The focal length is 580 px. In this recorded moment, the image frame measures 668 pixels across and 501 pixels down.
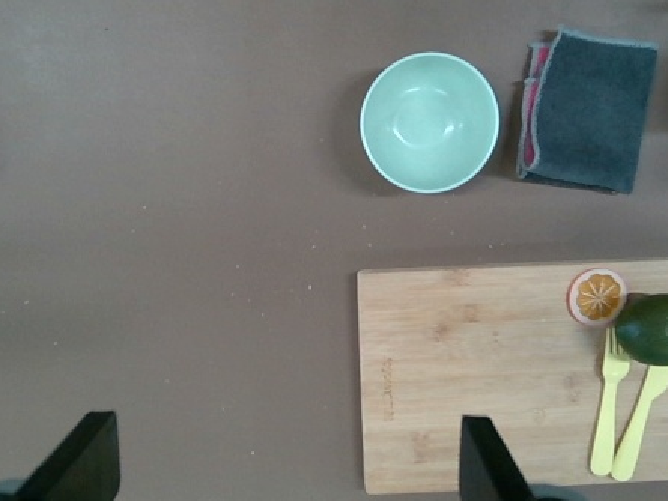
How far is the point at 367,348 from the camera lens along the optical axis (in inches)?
22.95

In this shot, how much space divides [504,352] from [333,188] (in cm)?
23.5

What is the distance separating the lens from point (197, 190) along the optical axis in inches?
22.12

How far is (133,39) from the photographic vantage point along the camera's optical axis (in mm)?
530

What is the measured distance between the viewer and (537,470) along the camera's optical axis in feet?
2.01

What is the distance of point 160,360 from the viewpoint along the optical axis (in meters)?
0.60

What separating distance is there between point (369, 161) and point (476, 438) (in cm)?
43.8

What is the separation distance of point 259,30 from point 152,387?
372mm

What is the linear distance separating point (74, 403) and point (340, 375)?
0.28 metres

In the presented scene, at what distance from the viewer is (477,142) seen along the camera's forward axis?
51.2 centimetres

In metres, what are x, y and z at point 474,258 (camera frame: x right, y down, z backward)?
(0.139, 0.007, -0.576)

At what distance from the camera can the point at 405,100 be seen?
0.52 meters

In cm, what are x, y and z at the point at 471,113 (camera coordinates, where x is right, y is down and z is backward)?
(12.3, -12.2, -51.3)

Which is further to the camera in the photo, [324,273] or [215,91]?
[324,273]

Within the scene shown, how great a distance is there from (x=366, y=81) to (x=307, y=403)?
1.079 feet

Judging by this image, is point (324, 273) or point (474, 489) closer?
point (474, 489)

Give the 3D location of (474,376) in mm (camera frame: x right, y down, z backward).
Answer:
(140, 126, -588)

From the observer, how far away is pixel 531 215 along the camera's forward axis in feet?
1.86

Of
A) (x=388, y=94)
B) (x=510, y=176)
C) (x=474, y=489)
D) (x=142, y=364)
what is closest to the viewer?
(x=474, y=489)

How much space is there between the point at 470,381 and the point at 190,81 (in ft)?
1.31

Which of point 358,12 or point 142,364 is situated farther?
point 142,364

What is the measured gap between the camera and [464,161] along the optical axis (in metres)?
0.52

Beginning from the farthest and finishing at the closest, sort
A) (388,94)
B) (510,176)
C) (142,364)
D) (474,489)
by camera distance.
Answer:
(142,364) > (510,176) > (388,94) > (474,489)
